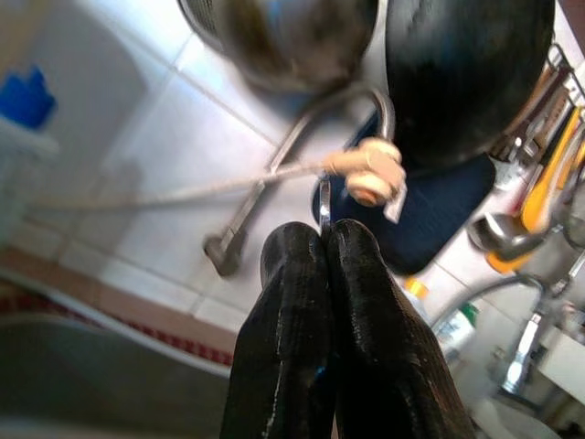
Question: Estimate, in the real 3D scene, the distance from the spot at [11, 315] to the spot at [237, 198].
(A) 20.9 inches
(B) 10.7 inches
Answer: (B) 10.7 inches

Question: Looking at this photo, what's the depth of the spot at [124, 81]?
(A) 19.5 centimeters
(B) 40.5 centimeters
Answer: (B) 40.5 centimeters

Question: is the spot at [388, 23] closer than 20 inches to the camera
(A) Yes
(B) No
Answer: (A) Yes

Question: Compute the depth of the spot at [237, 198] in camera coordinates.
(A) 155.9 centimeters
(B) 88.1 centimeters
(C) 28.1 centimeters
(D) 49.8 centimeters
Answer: (D) 49.8 centimeters

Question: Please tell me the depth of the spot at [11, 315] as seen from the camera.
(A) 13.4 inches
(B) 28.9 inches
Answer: (A) 13.4 inches

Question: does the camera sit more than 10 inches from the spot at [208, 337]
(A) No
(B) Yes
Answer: (B) Yes

